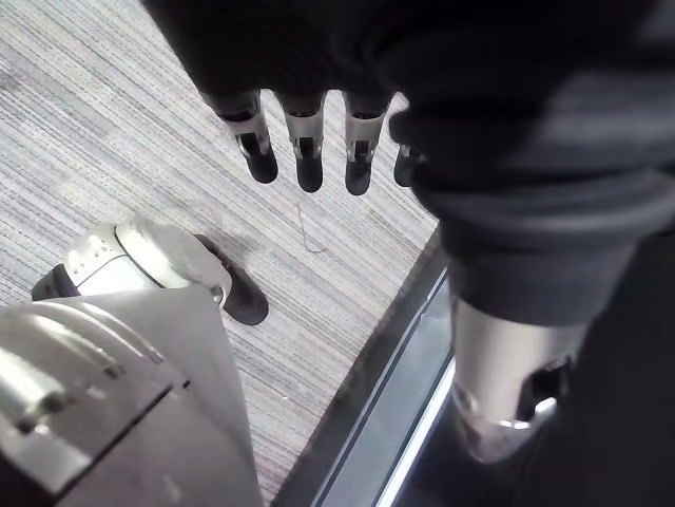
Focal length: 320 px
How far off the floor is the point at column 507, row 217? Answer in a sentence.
Measured up from the floor, the point at column 507, row 217 is at 554 millimeters.
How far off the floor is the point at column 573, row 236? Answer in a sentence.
Relative to the floor, the height of the point at column 573, row 236 is 559 millimeters.
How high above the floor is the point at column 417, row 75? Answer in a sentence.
Measured up from the floor, the point at column 417, row 75 is at 554 millimeters.
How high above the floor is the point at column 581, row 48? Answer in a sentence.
Measured up from the floor, the point at column 581, row 48 is at 574 millimeters.
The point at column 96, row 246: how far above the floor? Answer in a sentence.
Measured up from the floor, the point at column 96, row 246 is at 332 millimeters.
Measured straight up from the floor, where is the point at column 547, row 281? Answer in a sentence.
Relative to the floor, the height of the point at column 547, row 281 is 551 millimeters.
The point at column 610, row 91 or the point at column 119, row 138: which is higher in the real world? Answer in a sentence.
The one that's higher is the point at column 610, row 91.
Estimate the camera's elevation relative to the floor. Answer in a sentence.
The camera is 602 millimeters above the floor.
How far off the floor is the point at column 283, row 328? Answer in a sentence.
The point at column 283, row 328 is 0 millimeters above the floor.
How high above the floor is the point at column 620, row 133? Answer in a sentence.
The point at column 620, row 133 is 571 millimeters above the floor.
